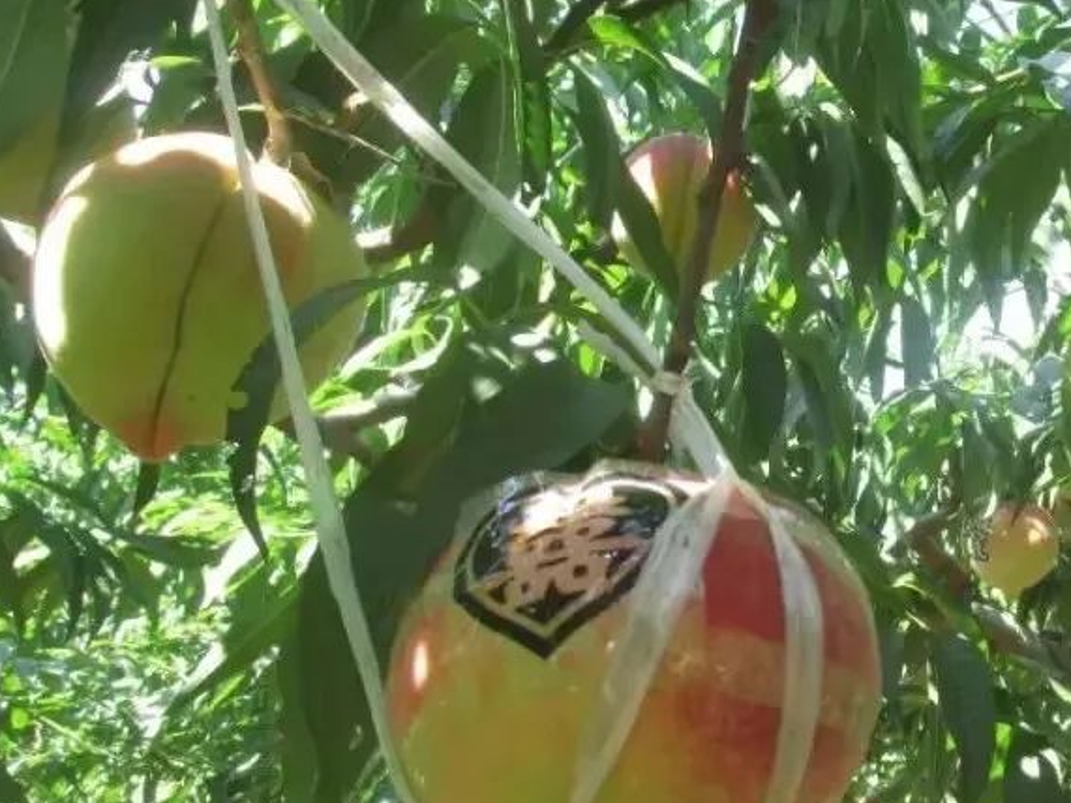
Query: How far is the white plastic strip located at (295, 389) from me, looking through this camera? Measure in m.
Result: 0.509 m.
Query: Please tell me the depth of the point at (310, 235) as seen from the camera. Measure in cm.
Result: 63.8 cm.
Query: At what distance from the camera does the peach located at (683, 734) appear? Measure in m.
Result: 0.482 m.
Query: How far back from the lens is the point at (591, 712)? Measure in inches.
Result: 19.0 in.
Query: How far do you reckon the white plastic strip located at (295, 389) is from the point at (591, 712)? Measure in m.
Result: 0.090 m.
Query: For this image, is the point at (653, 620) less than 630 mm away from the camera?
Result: Yes.
